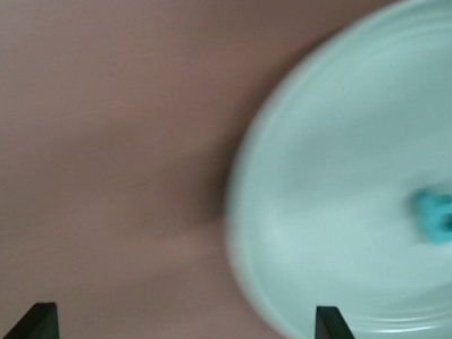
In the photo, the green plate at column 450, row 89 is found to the right of the gripper.
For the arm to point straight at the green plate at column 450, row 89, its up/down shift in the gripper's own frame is 3.4 in up.
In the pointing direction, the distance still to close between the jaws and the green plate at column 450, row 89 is 1.8 in.
